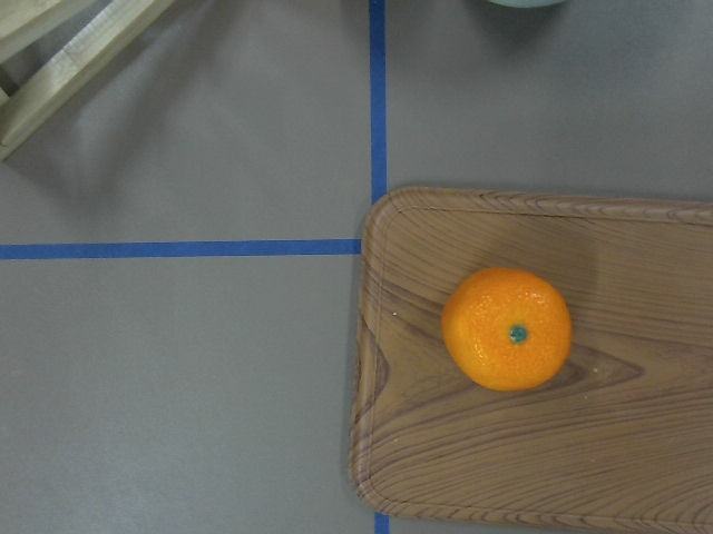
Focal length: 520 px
The true width of the orange is 0.071 m.
Seen from the camera, the orange lies at a depth of 0.282 m.
From the viewpoint of this photo, the brown wooden board is 0.331 m away.
As the crow flies, the brown wooden board at (535,435) to the orange at (507,327) is 0.095 m.
